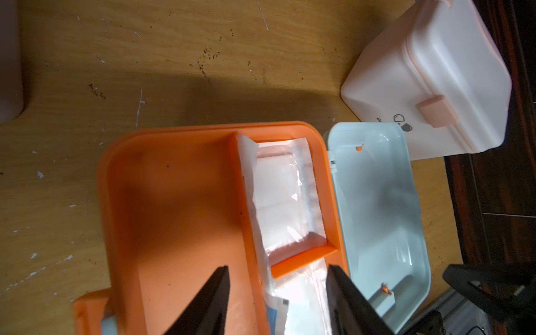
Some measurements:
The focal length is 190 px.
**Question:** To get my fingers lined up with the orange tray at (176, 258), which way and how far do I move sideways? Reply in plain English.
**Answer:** Maybe 7.1 cm to the left.

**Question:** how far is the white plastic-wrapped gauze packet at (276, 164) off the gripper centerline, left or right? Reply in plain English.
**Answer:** That's 0.2 cm to the right.

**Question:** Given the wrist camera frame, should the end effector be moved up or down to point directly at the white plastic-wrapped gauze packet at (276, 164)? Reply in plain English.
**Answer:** Up, in the camera frame.

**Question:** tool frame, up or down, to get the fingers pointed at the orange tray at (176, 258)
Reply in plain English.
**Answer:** Shift down.

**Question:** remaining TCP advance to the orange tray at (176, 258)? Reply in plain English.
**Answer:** Estimated 3.0 cm.

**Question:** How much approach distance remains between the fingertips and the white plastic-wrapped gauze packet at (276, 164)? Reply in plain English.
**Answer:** Looks like 8.9 cm.

